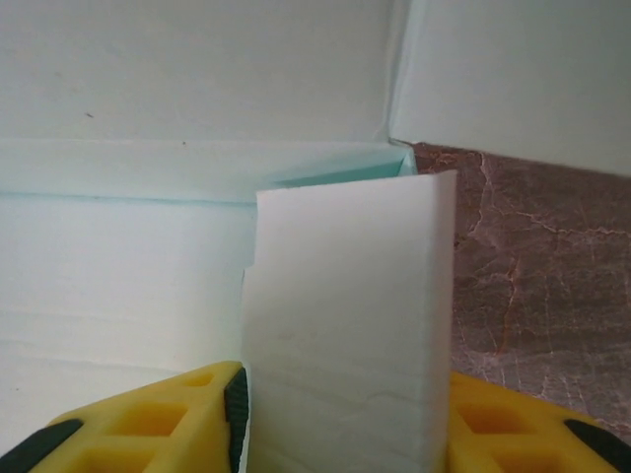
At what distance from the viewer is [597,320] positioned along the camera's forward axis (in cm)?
14.5

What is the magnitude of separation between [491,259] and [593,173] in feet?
0.169

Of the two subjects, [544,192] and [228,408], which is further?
[544,192]

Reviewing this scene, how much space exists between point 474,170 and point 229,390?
0.485 ft

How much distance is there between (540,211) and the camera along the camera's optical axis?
161 millimetres

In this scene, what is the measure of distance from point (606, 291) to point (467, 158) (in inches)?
3.07

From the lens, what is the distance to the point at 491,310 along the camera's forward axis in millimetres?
165

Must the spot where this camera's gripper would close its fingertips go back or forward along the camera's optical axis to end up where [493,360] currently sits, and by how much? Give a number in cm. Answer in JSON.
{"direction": "forward", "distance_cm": 6.8}

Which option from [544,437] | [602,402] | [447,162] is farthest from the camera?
[447,162]

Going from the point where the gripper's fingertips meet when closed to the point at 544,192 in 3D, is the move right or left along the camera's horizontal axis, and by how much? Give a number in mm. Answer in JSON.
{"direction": "right", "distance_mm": 95}

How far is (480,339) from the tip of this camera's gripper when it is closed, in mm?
101

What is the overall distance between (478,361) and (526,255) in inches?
1.94

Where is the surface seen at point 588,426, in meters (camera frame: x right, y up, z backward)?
(0.044, -0.031, -0.062)

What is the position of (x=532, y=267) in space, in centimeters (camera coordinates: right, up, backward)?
(8.9, -1.4, -15.9)

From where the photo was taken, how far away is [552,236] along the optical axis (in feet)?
0.516

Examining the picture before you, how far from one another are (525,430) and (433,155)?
147 millimetres

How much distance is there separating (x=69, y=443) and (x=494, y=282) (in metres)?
0.157

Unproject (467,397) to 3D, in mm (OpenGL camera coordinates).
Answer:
(28, -31, -72)

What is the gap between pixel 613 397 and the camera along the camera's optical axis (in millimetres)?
140

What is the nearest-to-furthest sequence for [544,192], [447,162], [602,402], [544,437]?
[544,437] → [602,402] → [544,192] → [447,162]

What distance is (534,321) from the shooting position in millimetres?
156

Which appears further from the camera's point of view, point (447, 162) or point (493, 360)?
point (447, 162)

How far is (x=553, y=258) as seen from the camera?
6.14 inches

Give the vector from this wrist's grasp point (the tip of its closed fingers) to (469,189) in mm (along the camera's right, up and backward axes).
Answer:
(69, 55, -84)

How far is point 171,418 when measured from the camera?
7.1cm

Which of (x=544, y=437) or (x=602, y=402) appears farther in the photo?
(x=602, y=402)

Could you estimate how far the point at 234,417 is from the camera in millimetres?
80
